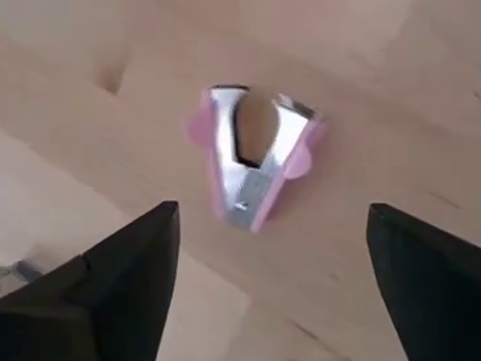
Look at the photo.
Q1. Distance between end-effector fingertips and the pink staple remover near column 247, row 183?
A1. 5.0 cm

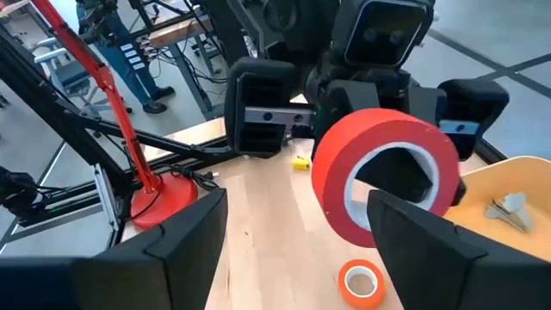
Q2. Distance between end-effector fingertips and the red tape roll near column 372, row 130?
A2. 4.1 cm

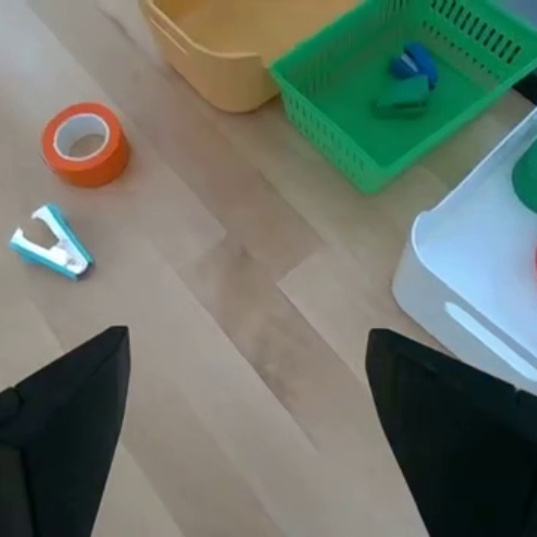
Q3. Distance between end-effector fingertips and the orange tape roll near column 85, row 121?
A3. 31.4 cm

